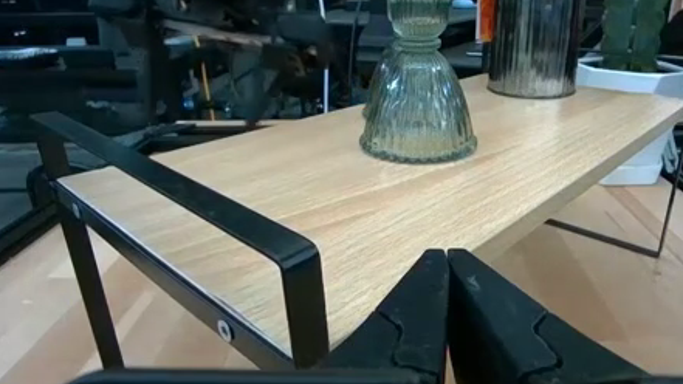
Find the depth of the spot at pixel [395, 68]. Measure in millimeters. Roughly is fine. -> 267 millimeters
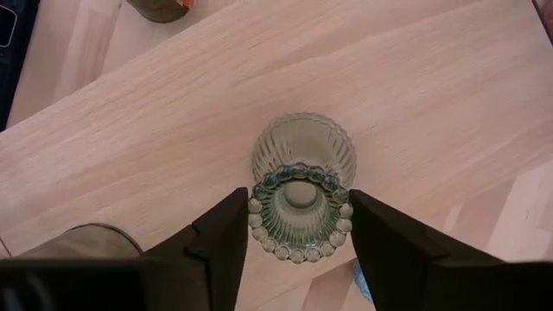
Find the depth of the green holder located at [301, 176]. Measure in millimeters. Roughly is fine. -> 103 millimeters
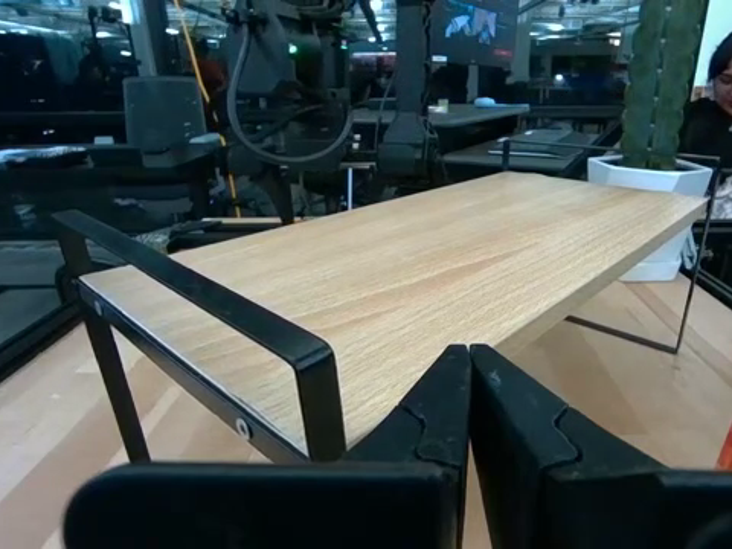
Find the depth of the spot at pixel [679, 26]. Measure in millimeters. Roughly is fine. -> 488 millimeters
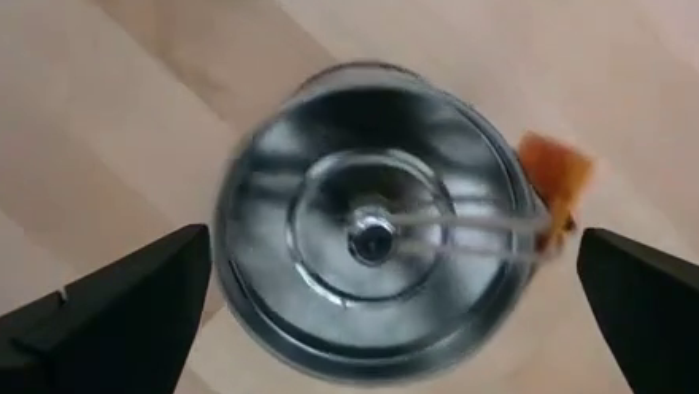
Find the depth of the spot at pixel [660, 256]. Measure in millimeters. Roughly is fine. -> 92 millimeters
